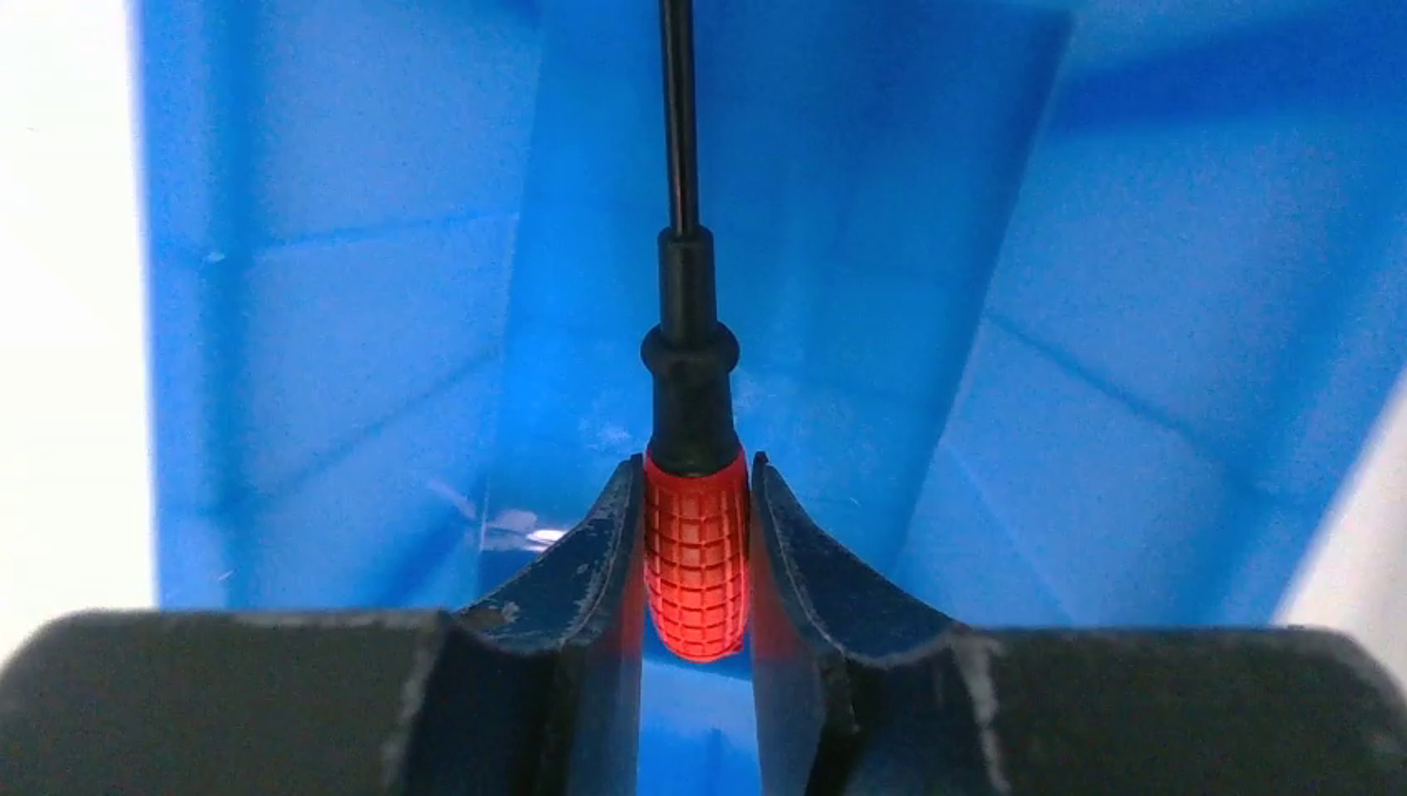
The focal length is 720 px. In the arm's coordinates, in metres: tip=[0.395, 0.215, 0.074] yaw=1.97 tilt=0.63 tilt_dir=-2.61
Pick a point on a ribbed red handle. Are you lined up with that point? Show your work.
Ribbed red handle: at (696, 506)
Where the gripper would land if lowered vertically: (701, 479)
Error right in the picture ≈ 0.001 m
Error up in the picture ≈ 0.003 m
Picture right, in the arm's axes = (cos(yaw), sin(yaw)) = (cos(1.97), sin(1.97)) = (-0.389, 0.921)
Picture up, in the arm's axes = (-sin(yaw), cos(yaw)) = (-0.921, -0.389)
Move = error right * picture right + error up * picture up = 0.001 * (-0.389, 0.921) + 0.003 * (-0.921, -0.389) = (-0.003, 0.000) m
Goal = tip + move = (0.395, 0.215) + (-0.003, 0.000) = (0.392, 0.215) m
Distance to move = sqrt((-0.003)^2 + 0.000^2) = 0.003 m
Lined up (within 0.02 m)? 0.003 < 0.02, so yes
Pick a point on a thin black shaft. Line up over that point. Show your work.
Thin black shaft: at (686, 228)
Where the gripper would land if lowered vertically: (701, 479)
Error right in the picture ≈ 0.000 m
Error up in the picture ≈ 0.052 m
Picture right, in the arm's axes = (cos(yaw), sin(yaw)) = (cos(1.97), sin(1.97)) = (-0.389, 0.921)
Picture up, in the arm's axes = (-sin(yaw), cos(yaw)) = (-0.921, -0.389)
Move = error right * picture right + error up * picture up = 0.000 * (-0.389, 0.921) + 0.052 * (-0.921, -0.389) = (-0.048, -0.020) m
Goal = tip + move = (0.395, 0.215) + (-0.048, -0.020) = (0.347, 0.195) m
Distance to move = sqrt((-0.048)^2 + (-0.020)^2) = 0.052 m
Already lined up (within 0.02 m)? 0.052 >= 0.02, so no
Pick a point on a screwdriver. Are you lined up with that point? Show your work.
Screwdriver: at (696, 463)
Where the gripper would land if lowered vertically: (701, 479)
Error right in the picture ≈ 0.001 m
Error up in the picture ≈ 0.010 m
Picture right, in the arm's axes = (cos(yaw), sin(yaw)) = (cos(1.97), sin(1.97)) = (-0.389, 0.921)
Picture up, in the arm's axes = (-sin(yaw), cos(yaw)) = (-0.921, -0.389)
Move = error right * picture right + error up * picture up = 0.001 * (-0.389, 0.921) + 0.010 * (-0.921, -0.389) = (-0.010, -0.003) m
Goal = tip + move = (0.395, 0.215) + (-0.010, -0.003) = (0.385, 0.212) m
Distance to move = sqrt((-0.010)^2 + (-0.003)^2) = 0.010 m
Lined up (within 0.02 m)? 0.010 < 0.02, so yes
